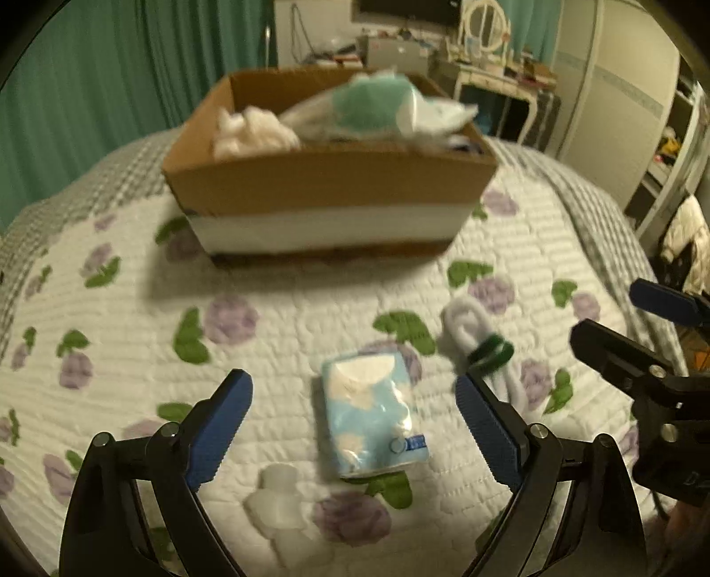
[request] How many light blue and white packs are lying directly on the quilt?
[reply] There is one light blue and white pack lying directly on the quilt.
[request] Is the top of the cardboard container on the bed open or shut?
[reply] Open at the top
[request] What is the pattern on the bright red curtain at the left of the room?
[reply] The curtain at the left is not bright red; it is a plain teal-green.
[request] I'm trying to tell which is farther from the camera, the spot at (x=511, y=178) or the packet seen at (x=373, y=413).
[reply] spot at (x=511, y=178)
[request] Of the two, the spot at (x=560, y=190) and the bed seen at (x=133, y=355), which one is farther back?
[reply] spot at (x=560, y=190)
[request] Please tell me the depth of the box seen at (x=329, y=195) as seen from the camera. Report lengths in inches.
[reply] 6.3
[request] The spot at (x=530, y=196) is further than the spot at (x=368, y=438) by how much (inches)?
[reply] 5.4
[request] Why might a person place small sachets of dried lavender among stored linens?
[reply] Lavender sachets give linens a pleasant scent and may help to deter moths.
